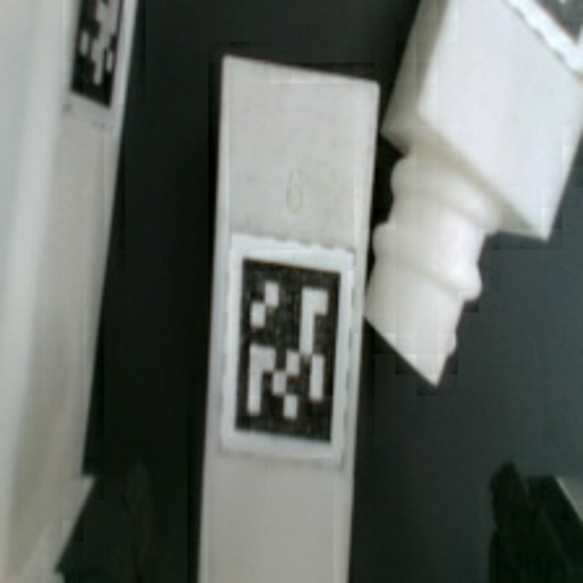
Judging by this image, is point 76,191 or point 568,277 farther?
point 568,277

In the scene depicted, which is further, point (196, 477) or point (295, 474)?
point (196, 477)

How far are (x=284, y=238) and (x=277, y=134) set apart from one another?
1.1cm

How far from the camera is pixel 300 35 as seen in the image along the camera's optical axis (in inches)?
4.22

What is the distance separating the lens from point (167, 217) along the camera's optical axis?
109mm

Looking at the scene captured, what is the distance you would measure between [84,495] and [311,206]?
0.165 ft

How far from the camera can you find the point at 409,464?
0.376ft

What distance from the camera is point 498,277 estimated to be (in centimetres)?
11.2

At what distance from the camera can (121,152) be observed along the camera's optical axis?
107mm

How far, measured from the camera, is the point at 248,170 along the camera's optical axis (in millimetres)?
79

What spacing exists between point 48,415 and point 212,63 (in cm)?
6.1

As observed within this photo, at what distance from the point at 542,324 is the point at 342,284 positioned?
0.067m

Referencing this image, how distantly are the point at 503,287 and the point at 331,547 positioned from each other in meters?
0.064

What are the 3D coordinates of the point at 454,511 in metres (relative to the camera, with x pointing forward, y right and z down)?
(0.116, 0.044, 0.035)

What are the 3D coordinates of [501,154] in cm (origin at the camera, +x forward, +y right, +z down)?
(8.1, 4.0, -1.5)

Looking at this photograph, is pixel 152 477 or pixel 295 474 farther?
pixel 152 477

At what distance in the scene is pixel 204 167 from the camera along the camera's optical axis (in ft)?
0.355

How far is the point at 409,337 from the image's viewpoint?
8.7cm

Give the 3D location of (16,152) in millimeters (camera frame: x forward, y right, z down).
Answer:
(76, -51, -14)

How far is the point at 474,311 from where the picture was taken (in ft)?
0.370
